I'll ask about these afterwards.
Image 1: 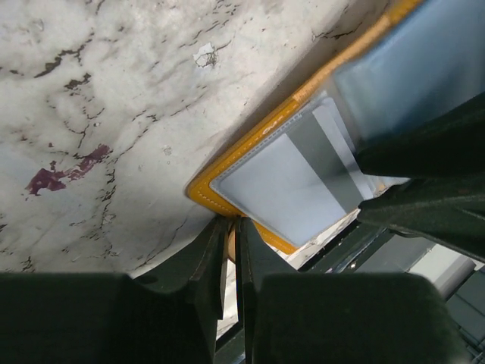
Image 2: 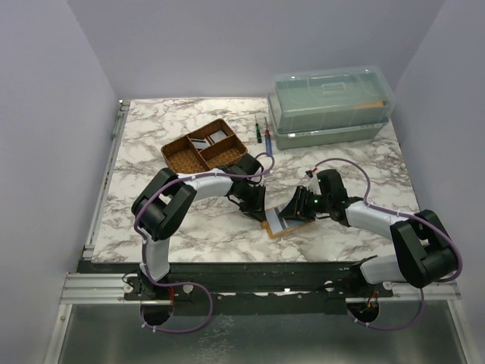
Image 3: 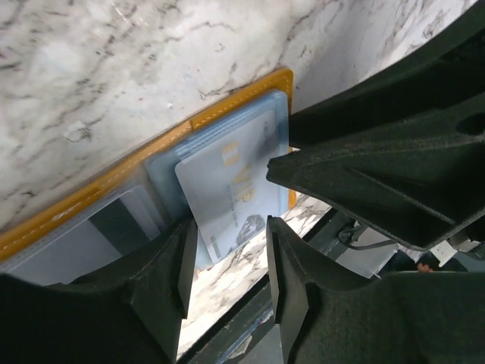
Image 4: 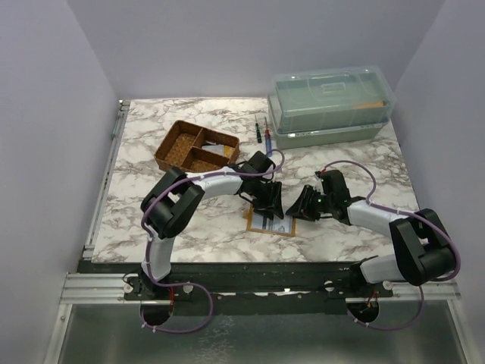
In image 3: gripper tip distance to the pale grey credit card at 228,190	1.6 cm
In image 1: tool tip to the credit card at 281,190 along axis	1.0 cm
